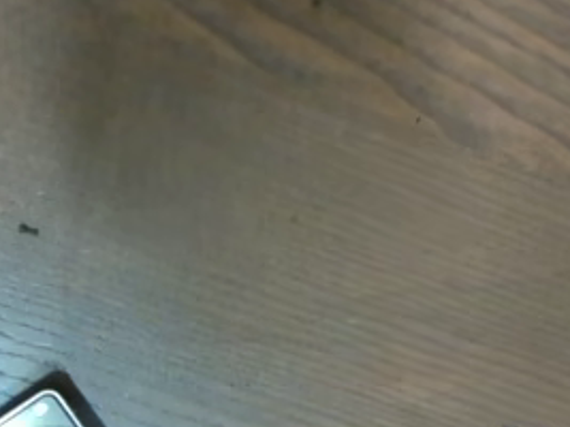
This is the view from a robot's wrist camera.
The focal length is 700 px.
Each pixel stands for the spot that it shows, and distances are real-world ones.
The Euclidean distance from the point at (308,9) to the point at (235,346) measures 135 mm.
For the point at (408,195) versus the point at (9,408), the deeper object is the point at (408,195).
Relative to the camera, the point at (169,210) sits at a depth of 262 mm.
